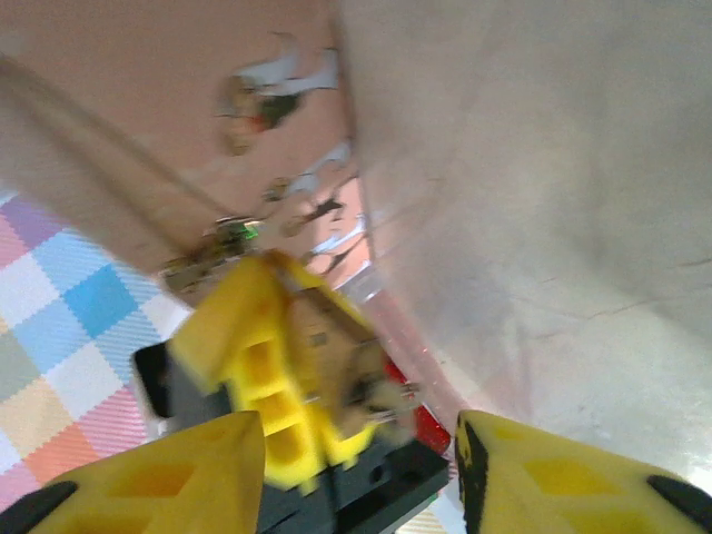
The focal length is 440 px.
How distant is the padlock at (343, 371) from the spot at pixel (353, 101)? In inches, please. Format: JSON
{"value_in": 3.3}
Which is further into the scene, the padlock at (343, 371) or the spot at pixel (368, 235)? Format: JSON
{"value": "spot at pixel (368, 235)"}
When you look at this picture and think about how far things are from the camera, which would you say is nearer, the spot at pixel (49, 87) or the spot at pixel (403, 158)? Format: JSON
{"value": "spot at pixel (49, 87)"}
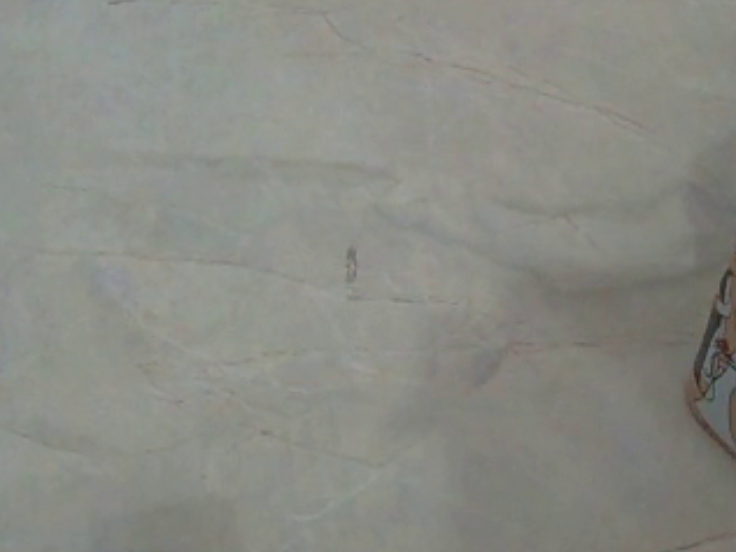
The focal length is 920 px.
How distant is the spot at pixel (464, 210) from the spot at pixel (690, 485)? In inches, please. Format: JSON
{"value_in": 3.3}
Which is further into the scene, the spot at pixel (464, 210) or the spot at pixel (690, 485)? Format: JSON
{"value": "spot at pixel (464, 210)"}
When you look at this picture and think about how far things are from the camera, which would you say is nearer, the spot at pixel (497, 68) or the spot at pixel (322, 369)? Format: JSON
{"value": "spot at pixel (322, 369)"}
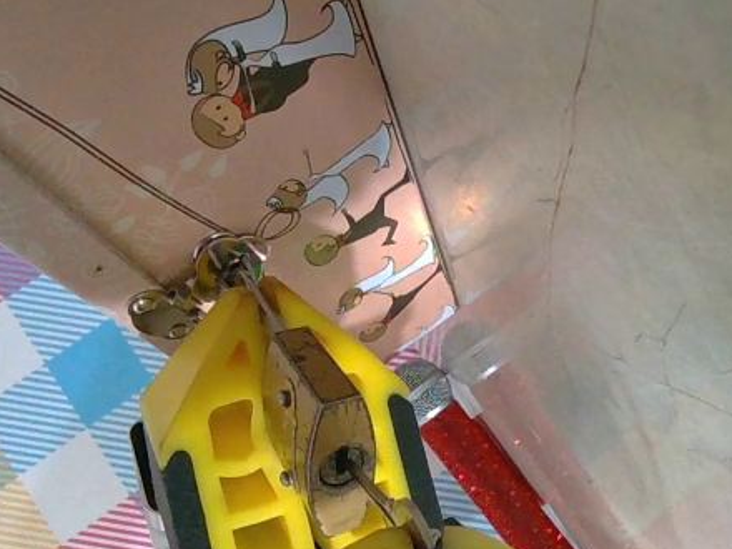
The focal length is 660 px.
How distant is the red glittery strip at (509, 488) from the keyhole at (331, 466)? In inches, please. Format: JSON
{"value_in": 15.3}
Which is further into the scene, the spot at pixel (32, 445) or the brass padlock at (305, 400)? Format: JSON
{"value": "spot at pixel (32, 445)"}
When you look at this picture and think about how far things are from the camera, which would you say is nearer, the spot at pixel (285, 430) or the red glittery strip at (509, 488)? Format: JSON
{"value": "spot at pixel (285, 430)"}
